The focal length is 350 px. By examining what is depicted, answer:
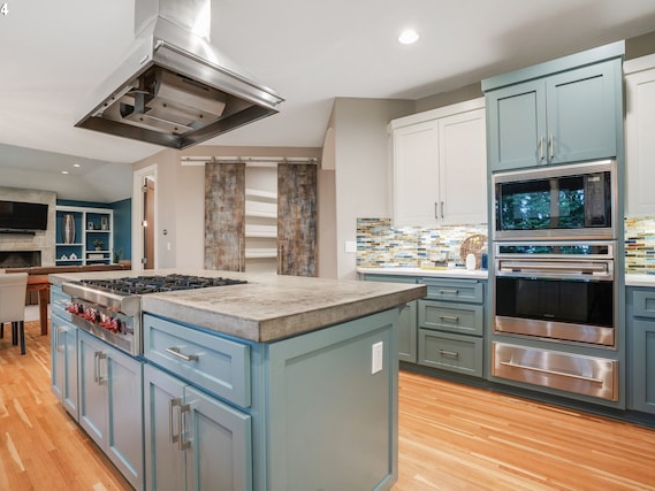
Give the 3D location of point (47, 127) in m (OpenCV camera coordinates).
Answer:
(-3.42, -1.45, 4.23)

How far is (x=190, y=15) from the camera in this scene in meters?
1.60

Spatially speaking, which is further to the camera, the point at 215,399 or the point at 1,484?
the point at 1,484

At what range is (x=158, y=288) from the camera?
1538 millimetres

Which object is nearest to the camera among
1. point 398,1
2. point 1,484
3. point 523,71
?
point 1,484

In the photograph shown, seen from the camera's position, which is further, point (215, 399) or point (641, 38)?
point (641, 38)

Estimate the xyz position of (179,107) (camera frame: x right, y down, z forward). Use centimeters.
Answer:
(-71, -66, 166)

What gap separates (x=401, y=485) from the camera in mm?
1622

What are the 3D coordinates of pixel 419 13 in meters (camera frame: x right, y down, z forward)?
(0.58, -1.48, 2.22)

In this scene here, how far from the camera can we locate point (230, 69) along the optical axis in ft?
4.93

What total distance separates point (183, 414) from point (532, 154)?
264cm

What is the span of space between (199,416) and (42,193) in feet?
34.1

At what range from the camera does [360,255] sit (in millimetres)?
3505

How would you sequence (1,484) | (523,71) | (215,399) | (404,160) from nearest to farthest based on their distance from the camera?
(215,399), (1,484), (523,71), (404,160)

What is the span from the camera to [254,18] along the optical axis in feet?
7.44

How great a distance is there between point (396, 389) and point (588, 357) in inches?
62.7

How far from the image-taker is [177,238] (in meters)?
4.85

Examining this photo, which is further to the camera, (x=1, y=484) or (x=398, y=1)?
(x=398, y=1)

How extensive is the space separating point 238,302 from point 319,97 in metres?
2.88

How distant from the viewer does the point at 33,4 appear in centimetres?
210

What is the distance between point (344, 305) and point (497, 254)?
6.14 ft

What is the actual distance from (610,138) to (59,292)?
3.67m

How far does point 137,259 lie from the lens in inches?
244
